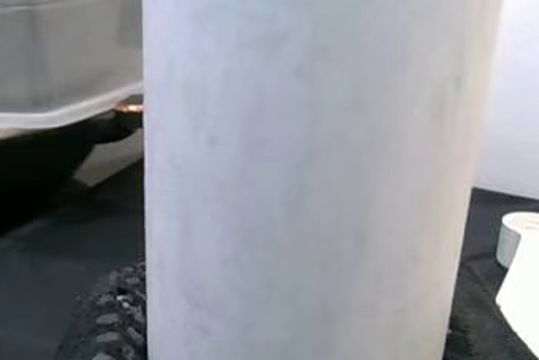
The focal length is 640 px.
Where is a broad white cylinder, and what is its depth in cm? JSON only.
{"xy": [322, 8], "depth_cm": 5.1}
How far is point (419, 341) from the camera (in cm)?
6.1
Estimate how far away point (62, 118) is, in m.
0.54
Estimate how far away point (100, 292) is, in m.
0.08
